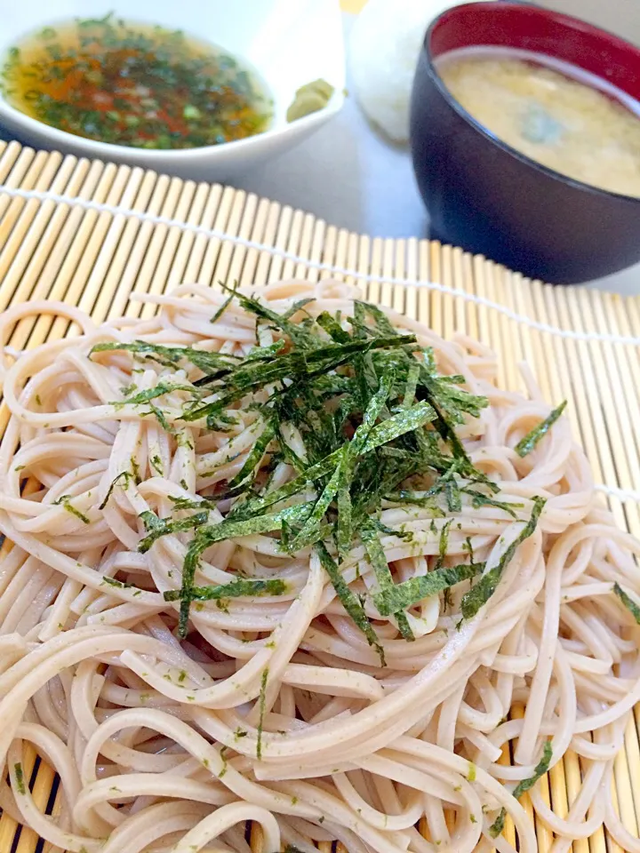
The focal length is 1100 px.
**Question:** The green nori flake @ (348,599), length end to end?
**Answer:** 0.030 m

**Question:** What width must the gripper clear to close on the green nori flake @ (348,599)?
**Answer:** 0.003 m

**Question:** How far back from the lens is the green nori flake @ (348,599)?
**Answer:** 0.236 m

